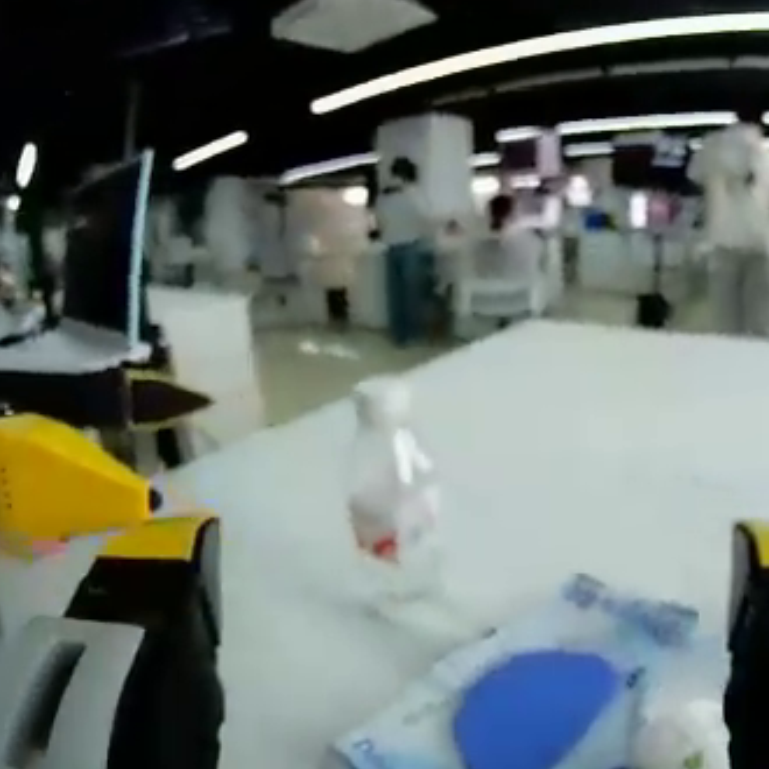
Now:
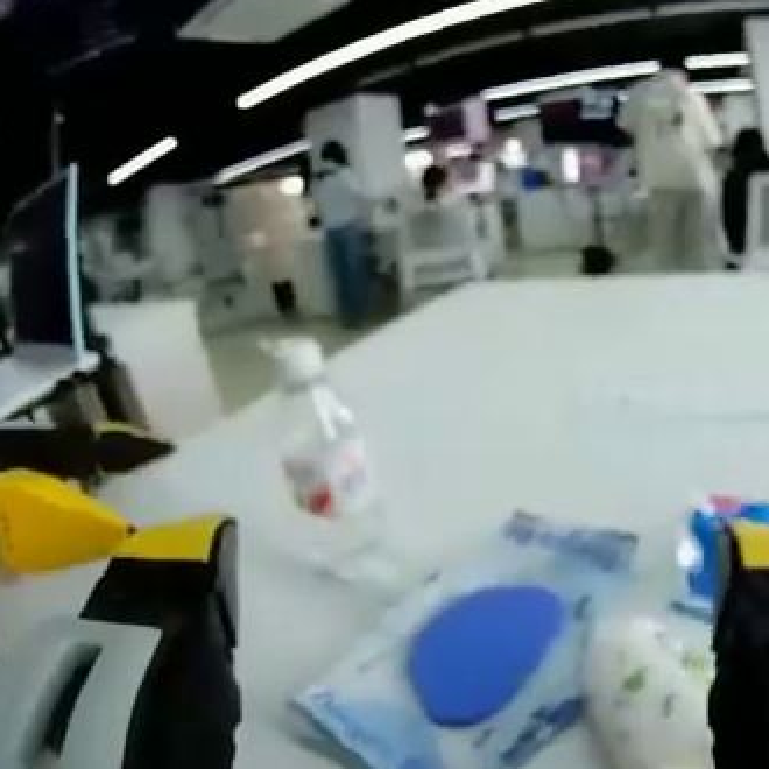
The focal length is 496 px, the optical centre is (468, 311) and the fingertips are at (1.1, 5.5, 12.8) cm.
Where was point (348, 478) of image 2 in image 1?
[418, 527]
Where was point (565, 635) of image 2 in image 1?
[616, 704]
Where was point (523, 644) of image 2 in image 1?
[573, 710]
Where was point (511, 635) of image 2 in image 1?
[562, 699]
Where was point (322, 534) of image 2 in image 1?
[378, 575]
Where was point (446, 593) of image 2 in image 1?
[501, 650]
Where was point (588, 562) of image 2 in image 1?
[647, 633]
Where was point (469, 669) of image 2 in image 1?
[516, 730]
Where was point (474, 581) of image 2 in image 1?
[531, 641]
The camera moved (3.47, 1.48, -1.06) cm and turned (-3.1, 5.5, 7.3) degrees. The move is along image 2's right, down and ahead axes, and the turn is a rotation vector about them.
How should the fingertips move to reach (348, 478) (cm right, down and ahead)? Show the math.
Same point in image 1: (418, 527)
Lens distortion: too large to triangulate
Depth ≈ 29.7 cm
Right of the camera ≈ -7.7 cm
Down from the camera ≈ 10.7 cm
Offset = (right, down, depth) - fingertips = (-7.7, 10.7, 29.7) - (1.1, 5.5, 12.8) = (-8.8, 5.2, 16.9) cm
Between the fingers? no
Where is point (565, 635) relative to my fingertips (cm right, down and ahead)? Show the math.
Same point in image 1: (616, 704)
Lens distortion: too large to triangulate
Depth ≈ 23.6 cm
Right of the camera ≈ 5.5 cm
Down from the camera ≈ 18.6 cm
Offset = (right, down, depth) - fingertips = (5.5, 18.6, 23.6) - (1.1, 5.5, 12.8) = (4.4, 13.1, 10.8) cm
Between the fingers? no
